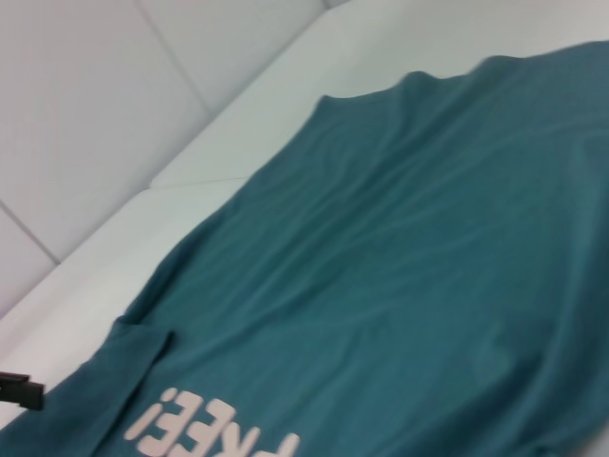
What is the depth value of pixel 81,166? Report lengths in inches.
approximately 35.9 inches
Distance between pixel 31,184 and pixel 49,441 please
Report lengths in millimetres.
approximately 487 millimetres
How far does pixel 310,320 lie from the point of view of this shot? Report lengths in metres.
approximately 0.441 metres
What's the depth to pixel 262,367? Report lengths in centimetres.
approximately 42.8 centimetres
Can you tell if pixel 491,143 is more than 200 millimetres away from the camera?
yep
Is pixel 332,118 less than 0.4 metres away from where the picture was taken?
nope
